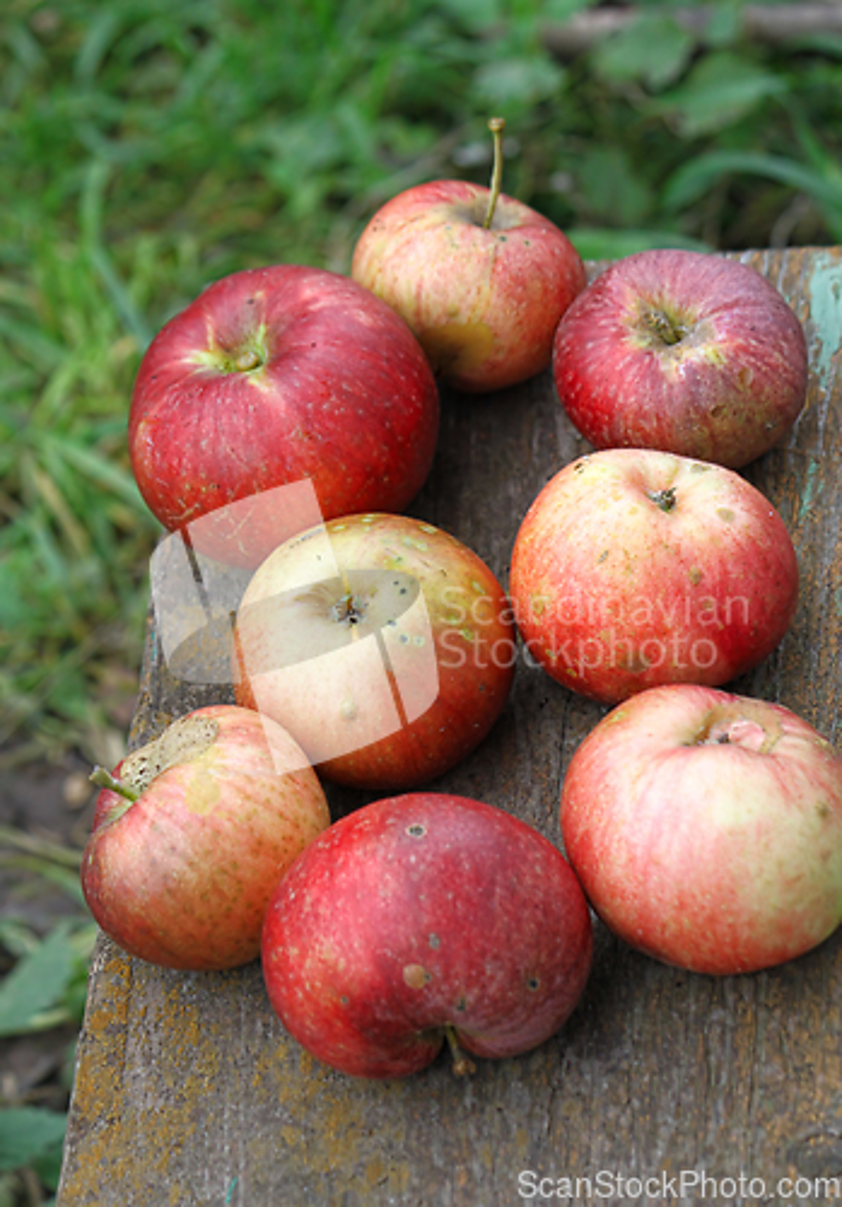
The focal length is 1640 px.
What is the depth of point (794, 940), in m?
0.364
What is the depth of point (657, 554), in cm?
40.1
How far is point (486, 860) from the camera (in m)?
0.365
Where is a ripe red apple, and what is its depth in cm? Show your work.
Pixel: (425, 937)
Edges: (264, 964), (587, 911)
Size in pixels = sqrt((587 - 264)**2 + (964 - 911)**2) = 327 px
Actual size ~ 7.2 cm
Distance from the camera = focal length * actual size / size in pixels = 1640 * 7.2 / 327 = 36.1 cm
